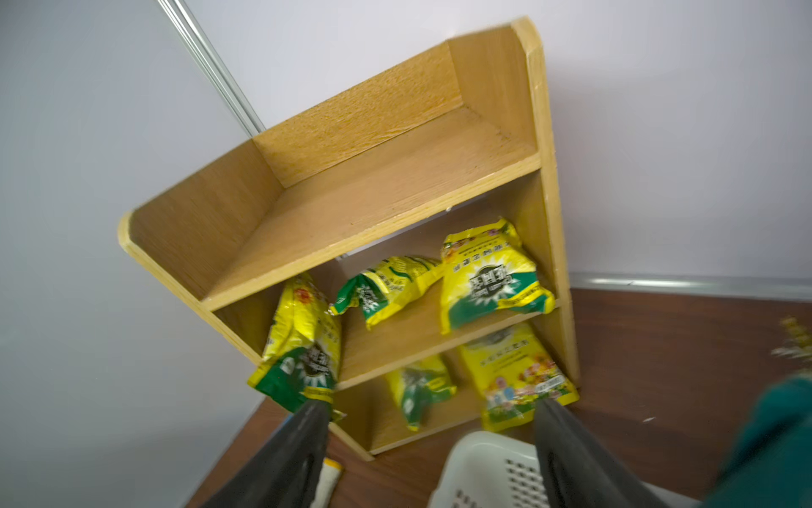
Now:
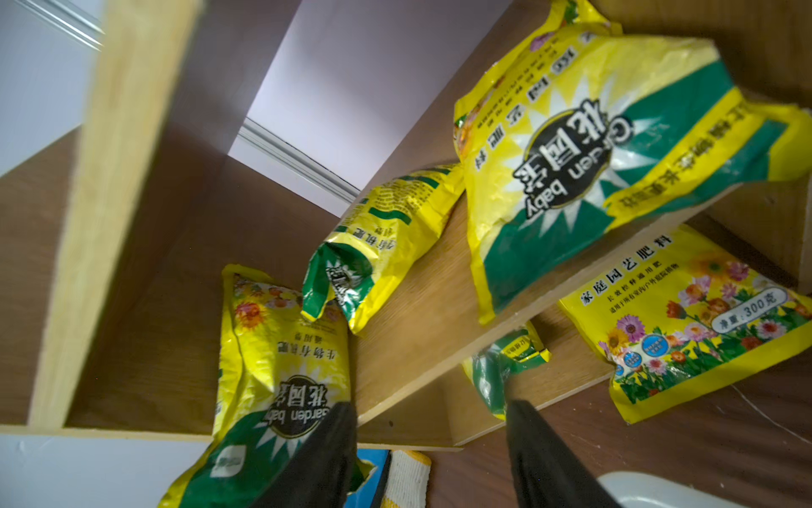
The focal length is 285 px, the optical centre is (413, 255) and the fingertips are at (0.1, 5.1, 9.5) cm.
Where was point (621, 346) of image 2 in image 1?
[493, 390]
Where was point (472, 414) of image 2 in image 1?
[390, 430]
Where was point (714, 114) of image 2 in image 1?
[528, 287]
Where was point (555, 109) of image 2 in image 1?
[491, 262]
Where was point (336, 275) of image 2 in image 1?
[366, 293]
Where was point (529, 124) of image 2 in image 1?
[480, 263]
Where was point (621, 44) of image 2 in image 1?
[515, 252]
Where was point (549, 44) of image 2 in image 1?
[495, 237]
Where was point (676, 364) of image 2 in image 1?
[516, 406]
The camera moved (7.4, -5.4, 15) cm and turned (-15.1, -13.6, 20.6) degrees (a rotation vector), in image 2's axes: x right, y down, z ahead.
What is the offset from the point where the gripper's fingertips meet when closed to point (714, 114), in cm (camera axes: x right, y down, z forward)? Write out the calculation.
In image 1: (528, 287)
Lens distortion: small
Without the rotation = (528, 287) rotated by (15.1, 13.6, -20.6) degrees = (610, 148)
Parallax in x = 610 - 714 = -104 px
Pixels from centre = 610 - 413 = 197 px
Depth = (focal length · move right - pixels from centre · move ahead) / parallax = (285 · 7.4 - 197 · 15) / (-104) = (2109 - 2955) / (-104) = -846 / (-104) = 8.1 cm
Right of the camera ≈ 8.6 cm
Down from the camera ≈ -3.8 cm
Offset = (right, down, depth) - fingertips = (8.6, -3.8, 8.1) - (0.1, 5.1, 9.5) = (8.5, -8.9, -1.4) cm
Would the fingertips close on that exact spot? no
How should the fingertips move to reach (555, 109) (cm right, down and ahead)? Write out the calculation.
In image 1: (491, 262)
Lens distortion: small, but non-square pixels can throw off triangulation
Depth by eye ≈ 12.0 cm
Right of the camera ≈ 6.0 cm
Down from the camera ≈ -5.7 cm
Offset = (right, down, depth) - fingertips = (6.0, -5.7, 12.0) - (0.1, 5.1, 9.5) = (5.9, -10.8, 2.5) cm
Would the fingertips close on that exact spot? no
